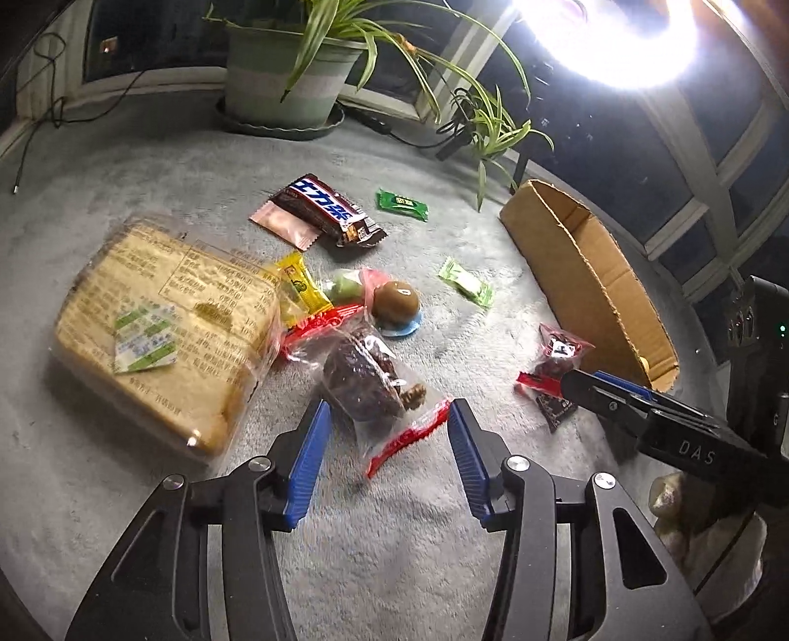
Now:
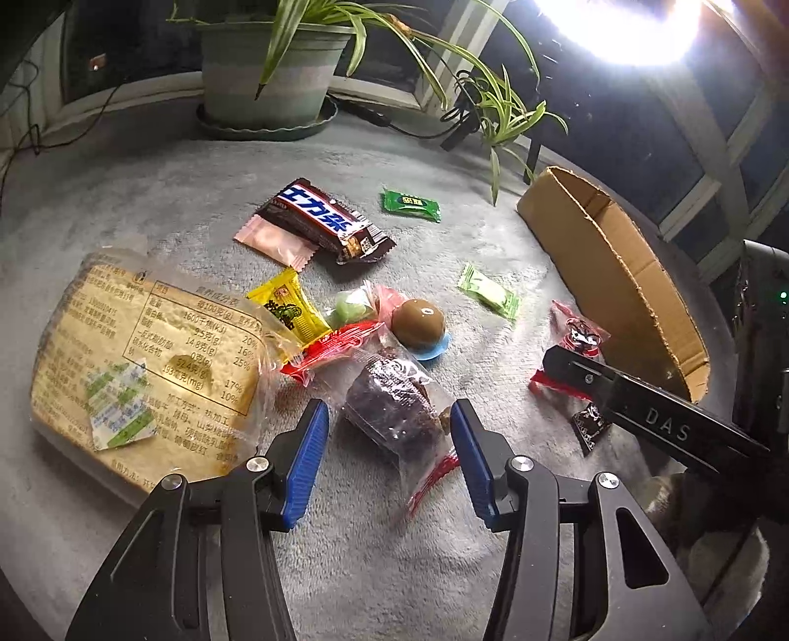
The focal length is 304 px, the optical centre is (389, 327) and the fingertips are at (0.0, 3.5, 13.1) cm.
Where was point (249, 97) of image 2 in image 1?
[273, 100]
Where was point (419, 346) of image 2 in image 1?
[396, 322]
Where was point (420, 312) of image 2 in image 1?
[398, 292]
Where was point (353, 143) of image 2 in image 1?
[356, 147]
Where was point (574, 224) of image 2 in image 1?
[550, 232]
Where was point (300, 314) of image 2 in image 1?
[305, 289]
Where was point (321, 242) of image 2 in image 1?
[324, 228]
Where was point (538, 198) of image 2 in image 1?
[519, 207]
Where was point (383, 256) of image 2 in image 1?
[376, 244]
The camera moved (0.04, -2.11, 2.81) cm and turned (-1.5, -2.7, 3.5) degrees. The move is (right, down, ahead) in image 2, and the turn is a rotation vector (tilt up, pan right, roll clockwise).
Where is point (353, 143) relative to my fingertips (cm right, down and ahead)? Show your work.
In image 1: (356, 147)
Lens distortion: too large to triangulate
Estimated depth ≈ 25.6 cm
Right of the camera ≈ -3.5 cm
Down from the camera ≈ -18.0 cm
From the fingertips = (right, down, depth) - fingertips = (-3.5, -18.0, 25.6) - (0.0, 3.5, 13.1) = (-3.5, -21.5, 12.5) cm
Is that point where the fingertips would close? no
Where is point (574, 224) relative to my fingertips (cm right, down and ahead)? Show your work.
In image 1: (550, 232)
Lens distortion: too large to triangulate
Estimated depth ≈ 21.9 cm
Right of the camera ≈ 16.2 cm
Down from the camera ≈ -9.1 cm
From the fingertips = (right, down, depth) - fingertips = (16.2, -9.1, 21.9) - (0.0, 3.5, 13.1) = (16.2, -12.6, 8.8) cm
Is that point where the fingertips would close? no
